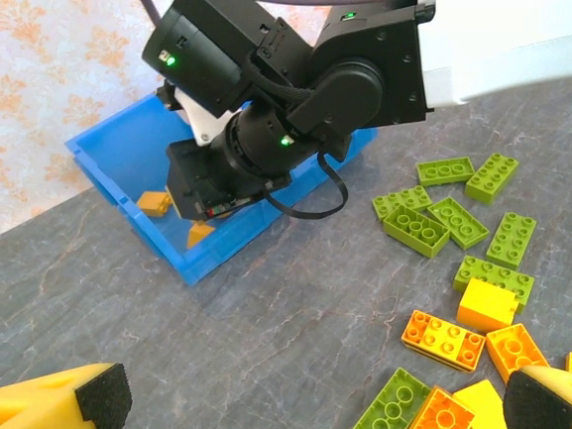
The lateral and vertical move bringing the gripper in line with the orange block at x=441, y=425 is 3.6 inches to the right and 6.8 inches down.
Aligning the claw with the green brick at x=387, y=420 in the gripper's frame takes 2.2 inches to the right and 7.4 inches down.
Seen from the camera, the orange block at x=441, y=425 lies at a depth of 11.1 inches.
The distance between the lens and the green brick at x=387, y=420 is 12.0 inches.
